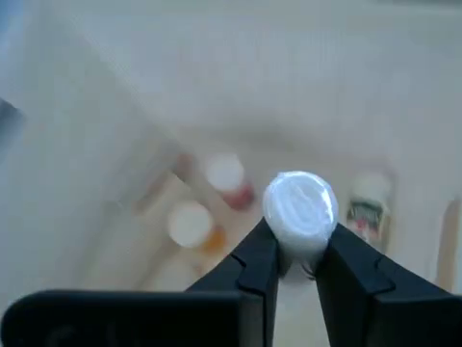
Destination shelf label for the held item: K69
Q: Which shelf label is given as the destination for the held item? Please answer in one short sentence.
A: The destination shelf label is K69.
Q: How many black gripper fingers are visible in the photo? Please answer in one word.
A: Two
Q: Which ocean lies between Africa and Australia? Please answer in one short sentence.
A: The Indian Ocean lies between Africa and Australia.
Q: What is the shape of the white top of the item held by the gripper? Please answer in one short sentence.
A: The white top is round.
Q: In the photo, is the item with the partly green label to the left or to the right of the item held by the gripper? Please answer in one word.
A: Right
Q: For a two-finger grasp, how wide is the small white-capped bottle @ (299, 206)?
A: 2.1 centimetres.
